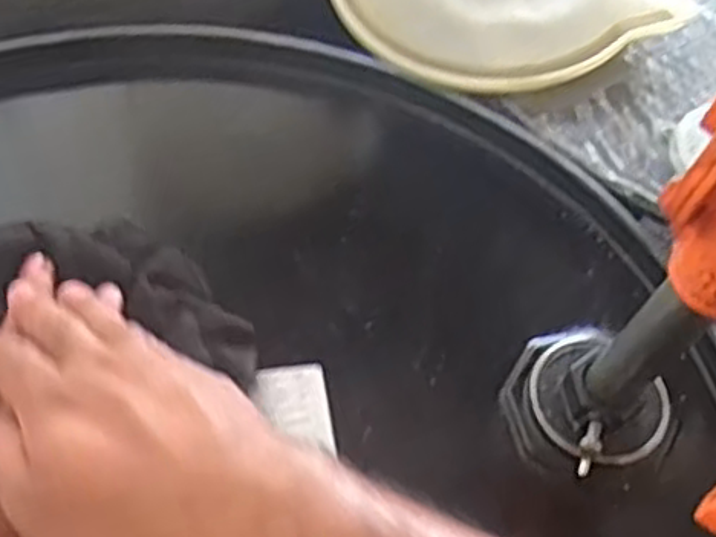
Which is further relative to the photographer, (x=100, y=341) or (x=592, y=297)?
(x=592, y=297)

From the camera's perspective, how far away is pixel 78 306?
1.426 feet

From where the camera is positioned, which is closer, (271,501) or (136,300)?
(271,501)

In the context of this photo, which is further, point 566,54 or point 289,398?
point 566,54

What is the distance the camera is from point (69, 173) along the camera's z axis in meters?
0.989

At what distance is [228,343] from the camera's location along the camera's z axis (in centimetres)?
45.9

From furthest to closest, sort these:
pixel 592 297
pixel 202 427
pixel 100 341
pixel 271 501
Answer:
pixel 592 297, pixel 100 341, pixel 202 427, pixel 271 501

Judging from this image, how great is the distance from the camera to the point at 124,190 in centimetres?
100.2

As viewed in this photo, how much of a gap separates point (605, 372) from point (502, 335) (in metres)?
0.082

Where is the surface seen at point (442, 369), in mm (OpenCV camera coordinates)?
(42, 50, 466)

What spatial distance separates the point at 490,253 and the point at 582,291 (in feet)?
0.176

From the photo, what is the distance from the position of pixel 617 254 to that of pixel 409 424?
15.7 cm

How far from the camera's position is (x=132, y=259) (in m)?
0.482

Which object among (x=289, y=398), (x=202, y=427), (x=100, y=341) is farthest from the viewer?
(x=289, y=398)

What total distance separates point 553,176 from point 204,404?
273 millimetres

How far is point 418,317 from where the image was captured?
479mm

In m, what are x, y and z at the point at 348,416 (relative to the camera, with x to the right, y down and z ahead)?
(-0.005, 0.072, 0.449)

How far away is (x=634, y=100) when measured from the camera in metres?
0.575

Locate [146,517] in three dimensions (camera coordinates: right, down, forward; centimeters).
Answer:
(-7.1, 8.4, 31.3)

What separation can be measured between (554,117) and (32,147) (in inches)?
24.31

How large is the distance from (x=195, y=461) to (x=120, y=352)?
0.085 metres

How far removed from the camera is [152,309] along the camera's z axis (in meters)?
0.460

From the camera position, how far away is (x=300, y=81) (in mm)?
572
